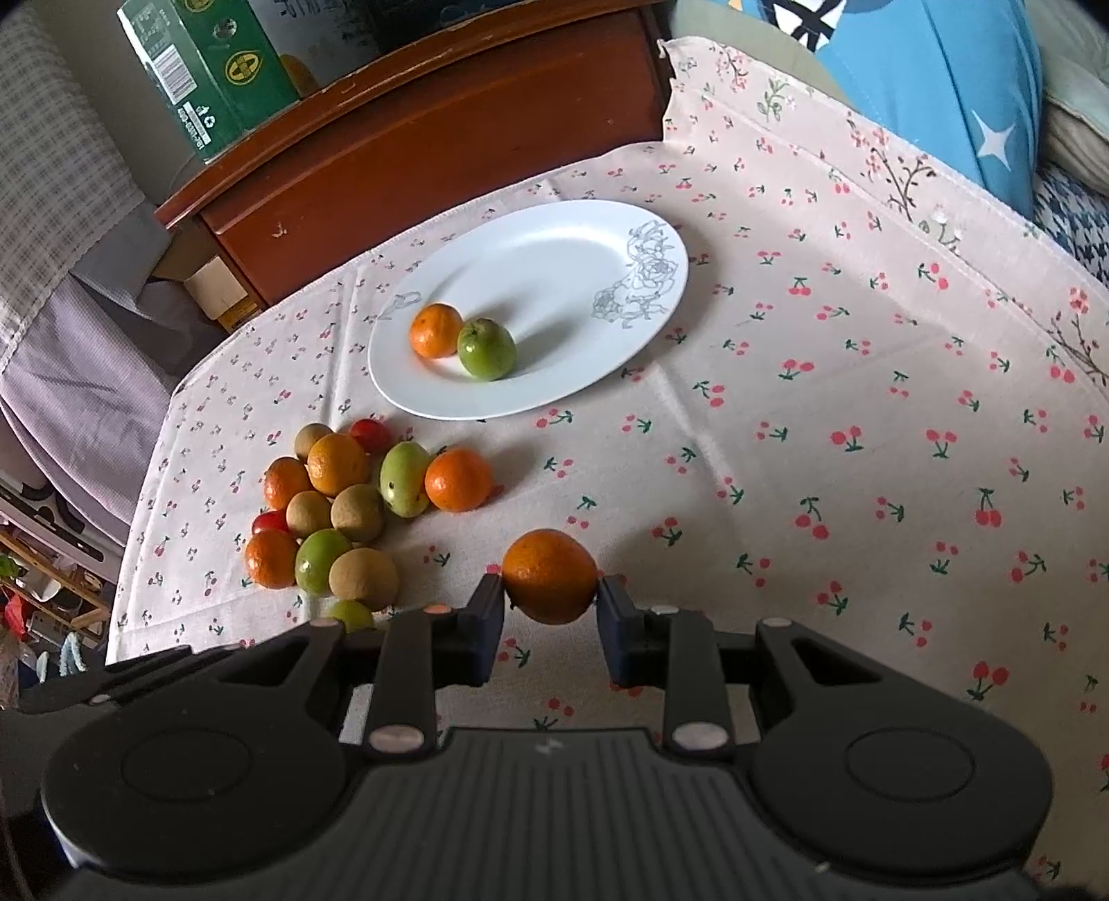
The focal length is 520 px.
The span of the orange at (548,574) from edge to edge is 2.7 cm.
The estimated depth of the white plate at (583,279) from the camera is 29.9 cm.
